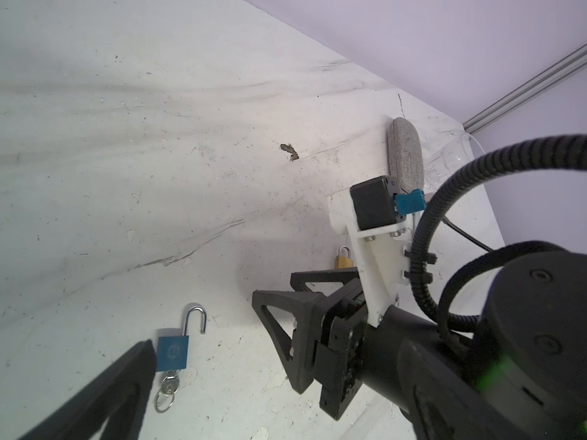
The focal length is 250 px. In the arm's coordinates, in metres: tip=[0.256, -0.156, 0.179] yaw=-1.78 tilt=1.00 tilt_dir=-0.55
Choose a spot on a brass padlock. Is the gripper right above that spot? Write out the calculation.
Brass padlock: pixel (344, 260)
Where the gripper would land: (193, 353)
Error right in the picture ≈ 0.175 m
Error up in the picture ≈ 0.099 m
Picture right, in the arm's axes = (cos(yaw), sin(yaw)) = (cos(-1.78), sin(-1.78)) = (-0.208, -0.978)
Picture up, in the arm's axes = (-sin(yaw), cos(yaw)) = (0.978, -0.208)
Move = error right × picture right + error up × picture up = 0.175 × (-0.208, -0.978) + 0.099 × (0.978, -0.208) = (0.060, -0.192) m
Target = tip + move = (0.256, -0.156) + (0.060, -0.192) = (0.316, -0.348) m
Length of the move = √(0.060² + (-0.192)²) = 0.201 m
Lined up (within 0.02 m)? 0.201 ≥ 0.02, so no
